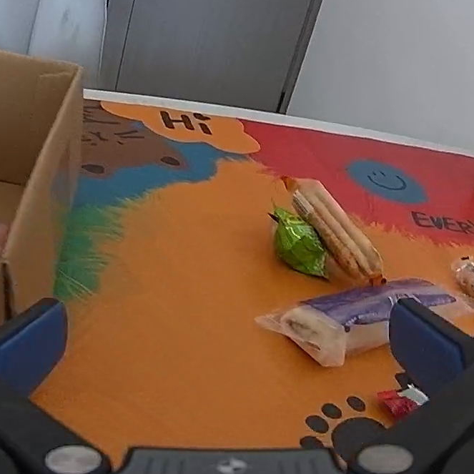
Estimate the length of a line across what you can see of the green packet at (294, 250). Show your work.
Physical size: about 3.1 cm
Edges: (285, 263), (312, 227)
Size in the image = sqrt((312 - 285)^2 + (263 - 227)^2) = 45 px
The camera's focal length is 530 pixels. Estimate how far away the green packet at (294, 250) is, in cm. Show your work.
Distance = focal length * physical size / size in the image = 530 * 3.1 / 45 = 36.5 cm
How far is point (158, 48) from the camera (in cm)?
196.4
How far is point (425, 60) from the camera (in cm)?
136.0
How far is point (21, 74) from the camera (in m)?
0.320
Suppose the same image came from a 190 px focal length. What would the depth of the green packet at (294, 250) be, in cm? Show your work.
Distance = focal length * physical size / size in the image = 190 * 3.1 / 45 = 13.1 cm
